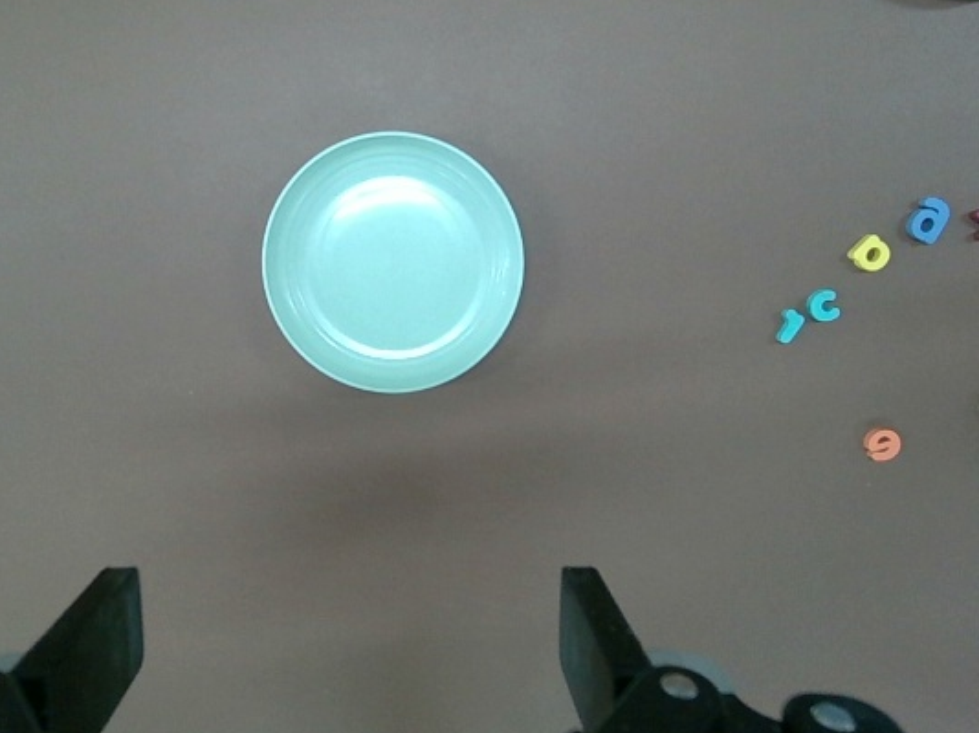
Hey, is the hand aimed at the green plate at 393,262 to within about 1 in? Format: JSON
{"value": false}
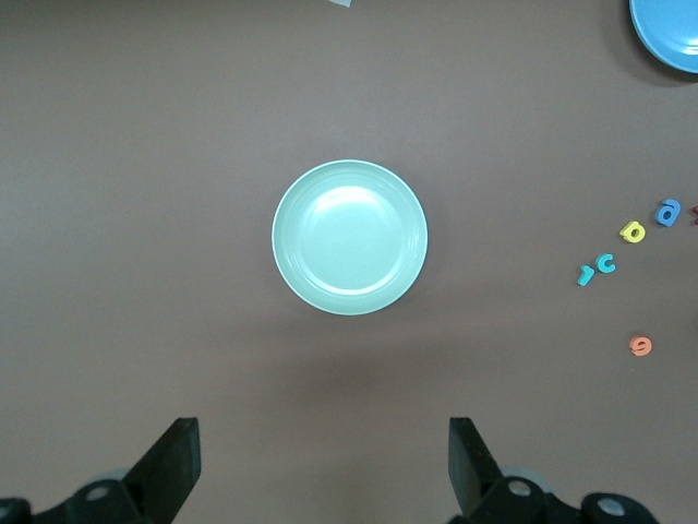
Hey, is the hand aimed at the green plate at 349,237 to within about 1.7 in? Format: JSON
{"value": false}
